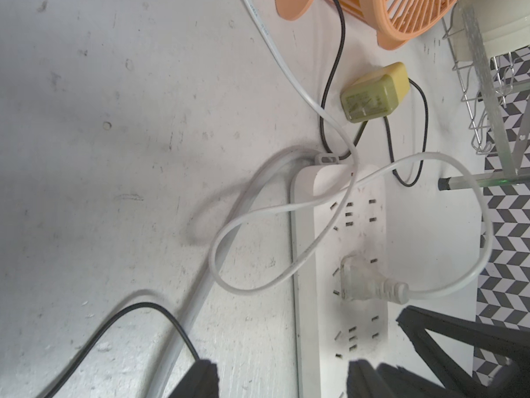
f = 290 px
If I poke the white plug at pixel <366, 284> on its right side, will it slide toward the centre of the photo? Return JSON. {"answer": "yes"}
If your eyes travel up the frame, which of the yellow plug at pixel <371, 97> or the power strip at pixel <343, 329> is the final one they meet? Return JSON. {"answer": "the yellow plug"}
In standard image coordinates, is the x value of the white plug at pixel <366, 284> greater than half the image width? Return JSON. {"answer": "yes"}
